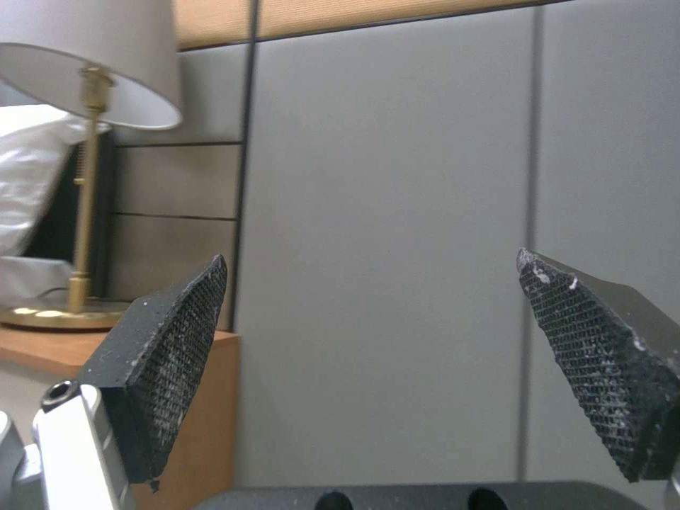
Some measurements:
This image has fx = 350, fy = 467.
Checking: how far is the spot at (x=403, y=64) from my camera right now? 0.549 meters
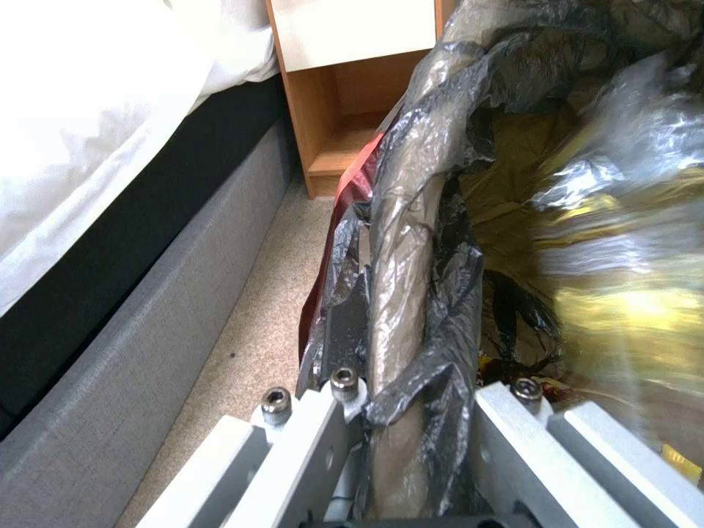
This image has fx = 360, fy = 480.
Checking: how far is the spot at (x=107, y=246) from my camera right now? 0.463 meters
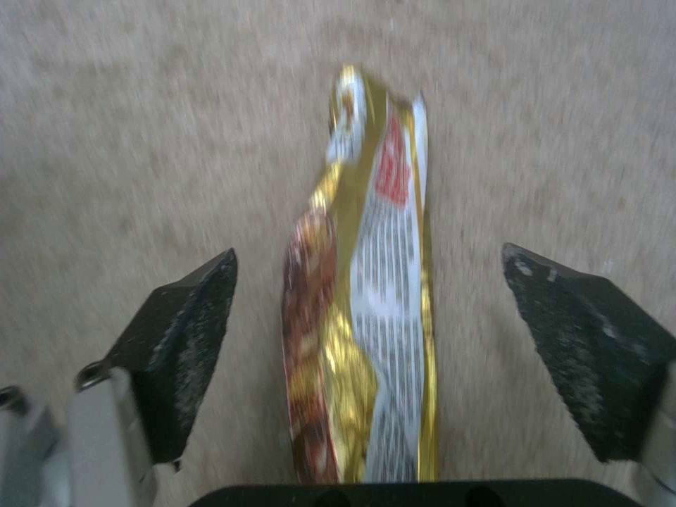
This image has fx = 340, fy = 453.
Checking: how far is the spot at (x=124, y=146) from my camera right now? 0.186 meters
